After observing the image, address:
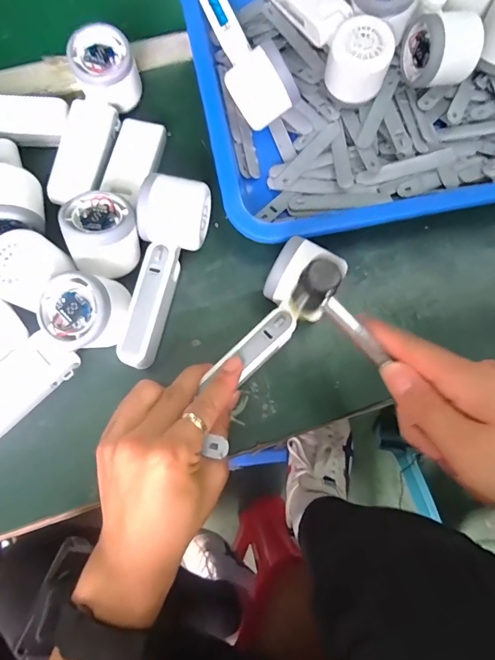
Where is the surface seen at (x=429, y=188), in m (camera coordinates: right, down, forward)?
(0.173, -0.134, 0.377)

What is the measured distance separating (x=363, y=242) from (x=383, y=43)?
178mm

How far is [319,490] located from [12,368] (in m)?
0.41

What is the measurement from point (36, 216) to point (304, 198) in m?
0.24

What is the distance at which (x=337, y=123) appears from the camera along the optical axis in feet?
1.32

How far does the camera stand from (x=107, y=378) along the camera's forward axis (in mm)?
348

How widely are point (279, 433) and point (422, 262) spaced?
0.21 metres

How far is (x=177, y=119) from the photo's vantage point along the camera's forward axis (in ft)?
1.36

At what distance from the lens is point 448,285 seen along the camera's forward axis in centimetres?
37.4

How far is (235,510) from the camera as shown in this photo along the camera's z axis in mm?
1016

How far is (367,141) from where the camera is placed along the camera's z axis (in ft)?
1.28

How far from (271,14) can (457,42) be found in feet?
0.62

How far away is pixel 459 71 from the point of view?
1.310ft

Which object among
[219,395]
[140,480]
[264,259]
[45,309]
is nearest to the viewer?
[140,480]

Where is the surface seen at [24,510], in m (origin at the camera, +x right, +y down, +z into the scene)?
(-0.179, 0.145, 0.322)

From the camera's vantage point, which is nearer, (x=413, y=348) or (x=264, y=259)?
(x=413, y=348)

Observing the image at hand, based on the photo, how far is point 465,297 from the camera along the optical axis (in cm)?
37.3

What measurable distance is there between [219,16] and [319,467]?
0.54 m

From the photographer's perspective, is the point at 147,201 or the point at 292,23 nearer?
the point at 147,201

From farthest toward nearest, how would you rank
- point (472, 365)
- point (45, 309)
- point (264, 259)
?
point (264, 259) → point (45, 309) → point (472, 365)

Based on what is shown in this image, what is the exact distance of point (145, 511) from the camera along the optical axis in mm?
244

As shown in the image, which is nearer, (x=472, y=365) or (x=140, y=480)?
(x=472, y=365)

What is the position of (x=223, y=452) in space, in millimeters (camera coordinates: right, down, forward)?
(-16, 82, 268)
